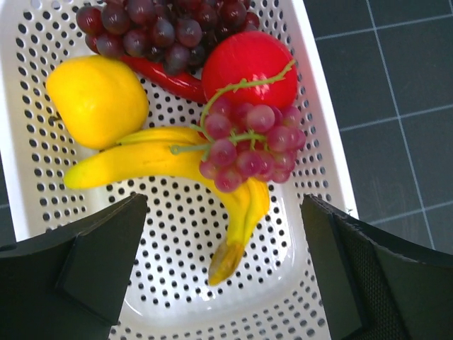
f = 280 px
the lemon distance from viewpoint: 8.3 inches.
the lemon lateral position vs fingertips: 3.8 inches left.
